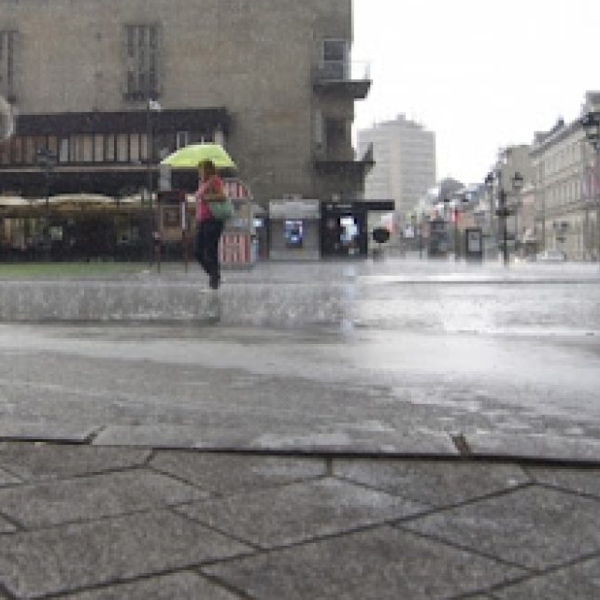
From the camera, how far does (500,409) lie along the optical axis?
13.8ft

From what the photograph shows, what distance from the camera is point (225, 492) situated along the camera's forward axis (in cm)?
263

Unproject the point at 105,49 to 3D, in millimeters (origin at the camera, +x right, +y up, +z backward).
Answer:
(-10492, 13543, -44187)

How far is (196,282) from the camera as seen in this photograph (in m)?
15.9

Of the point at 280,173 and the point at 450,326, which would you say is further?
the point at 280,173

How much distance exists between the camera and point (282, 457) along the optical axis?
10.2 feet

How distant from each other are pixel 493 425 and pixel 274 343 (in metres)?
3.23

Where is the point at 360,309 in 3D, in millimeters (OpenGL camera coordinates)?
(729, -114, -10421)

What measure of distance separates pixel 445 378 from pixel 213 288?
7850 mm

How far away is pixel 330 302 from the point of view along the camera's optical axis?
38.1 ft

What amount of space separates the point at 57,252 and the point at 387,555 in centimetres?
3579

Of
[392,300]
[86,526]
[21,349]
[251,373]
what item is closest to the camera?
[86,526]

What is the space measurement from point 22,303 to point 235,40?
36.6 m

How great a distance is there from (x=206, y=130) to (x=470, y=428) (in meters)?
40.8

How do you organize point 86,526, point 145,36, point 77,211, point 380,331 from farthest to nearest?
point 145,36, point 77,211, point 380,331, point 86,526

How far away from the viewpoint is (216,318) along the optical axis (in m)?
9.00

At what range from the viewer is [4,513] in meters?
2.36

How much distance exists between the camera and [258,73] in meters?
44.6

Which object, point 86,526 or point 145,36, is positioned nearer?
point 86,526

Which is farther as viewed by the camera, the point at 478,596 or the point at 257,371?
the point at 257,371

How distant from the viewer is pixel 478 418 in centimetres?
399

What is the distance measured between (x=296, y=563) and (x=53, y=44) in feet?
153

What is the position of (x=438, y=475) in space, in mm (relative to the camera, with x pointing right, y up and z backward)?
(462, -586, -2912)
